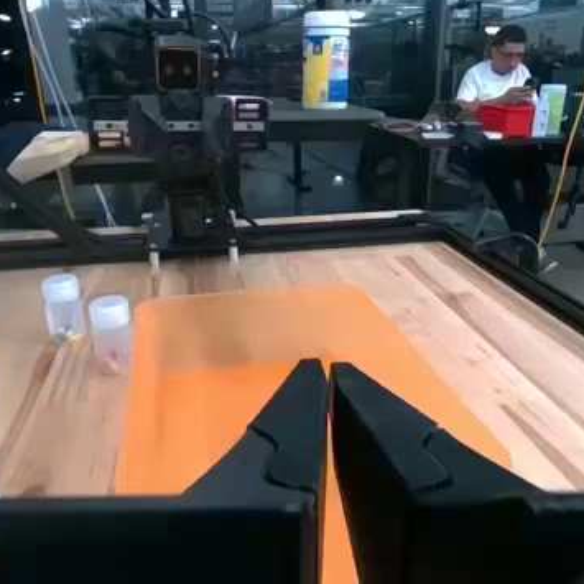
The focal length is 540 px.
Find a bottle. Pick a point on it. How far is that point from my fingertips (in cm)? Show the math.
Where the fingertips would meet: at (333, 380), depth ≈ 10.9 cm
Bottle: at (66, 323), depth ≈ 51.2 cm
Ahead = object depth - fingertip depth = 51.2 - 10.9 = 40.3 cm
Right of the fingertips ≈ -21.8 cm
Down from the fingertips ≈ 1.4 cm
Total distance = √(ahead² + right² + down²) = √(40.3² + (-21.8)² + 1.4²) = 45.8 cm
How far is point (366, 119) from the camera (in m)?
1.272
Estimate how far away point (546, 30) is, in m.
3.172
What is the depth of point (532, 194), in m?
2.746
